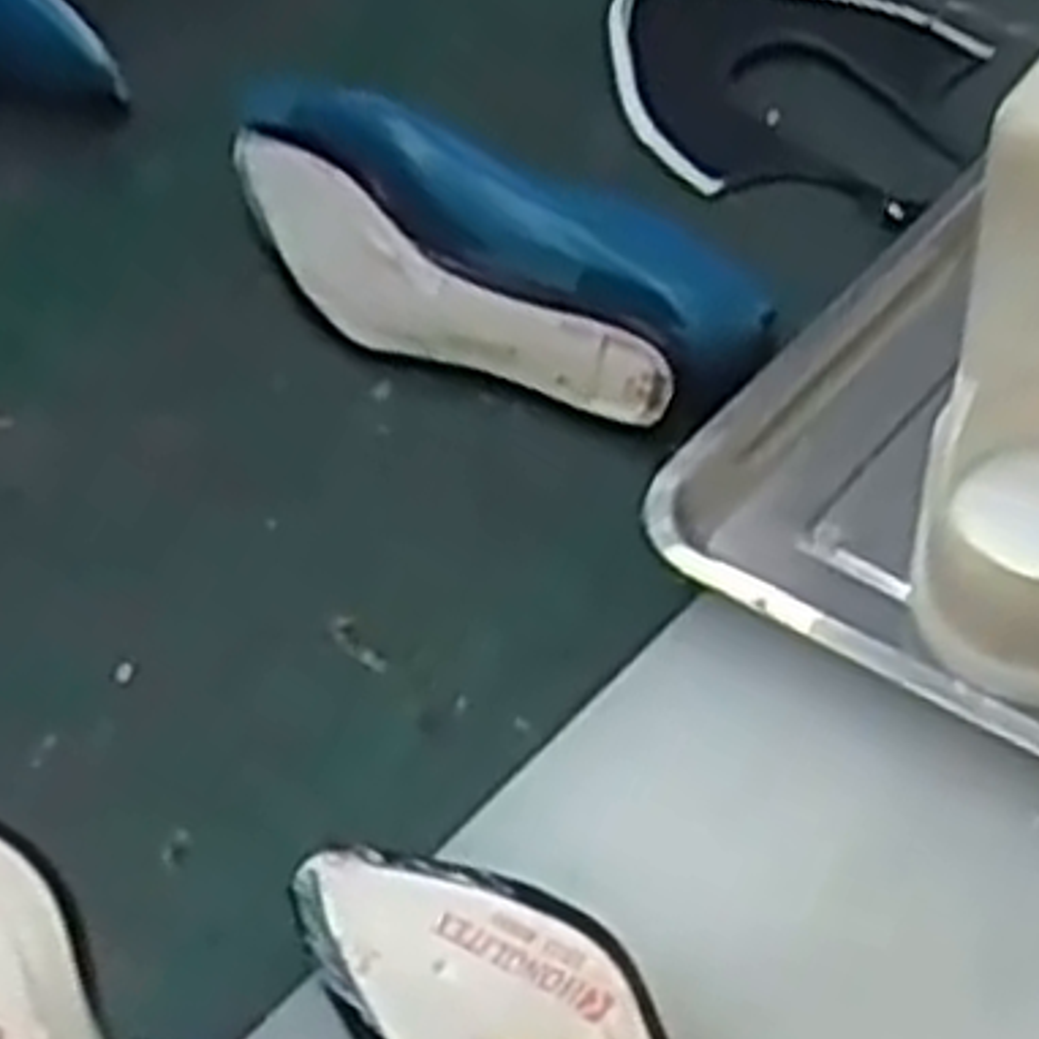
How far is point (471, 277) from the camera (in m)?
0.792
